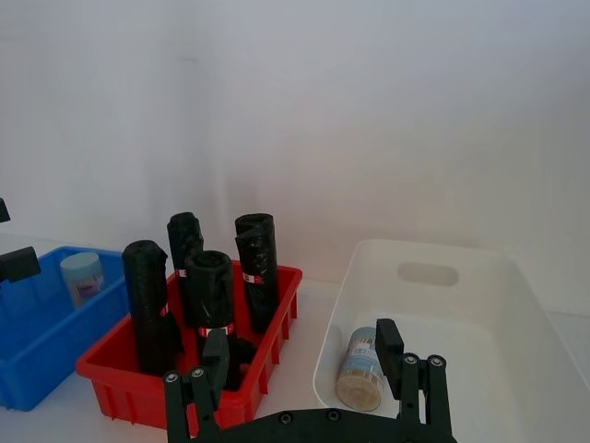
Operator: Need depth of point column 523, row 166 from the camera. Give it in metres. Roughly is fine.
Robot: Approx. 0.47 metres
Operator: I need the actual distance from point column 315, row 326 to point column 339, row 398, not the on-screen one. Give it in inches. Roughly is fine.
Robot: Approx. 5 inches
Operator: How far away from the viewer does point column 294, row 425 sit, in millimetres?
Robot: Approx. 110 millimetres
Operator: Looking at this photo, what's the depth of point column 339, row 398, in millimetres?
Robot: Approx. 380 millimetres
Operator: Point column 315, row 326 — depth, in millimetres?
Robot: Approx. 507 millimetres
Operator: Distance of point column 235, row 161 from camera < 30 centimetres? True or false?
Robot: False
